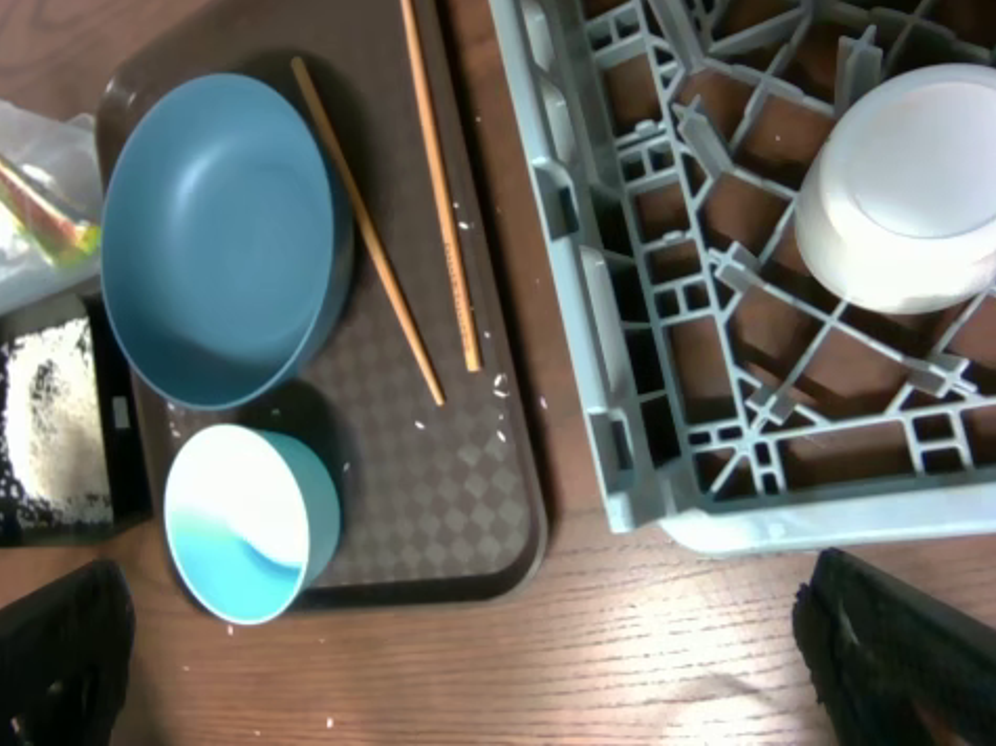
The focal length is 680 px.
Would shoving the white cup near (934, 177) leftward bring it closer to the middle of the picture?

yes

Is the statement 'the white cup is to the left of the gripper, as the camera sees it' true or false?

false

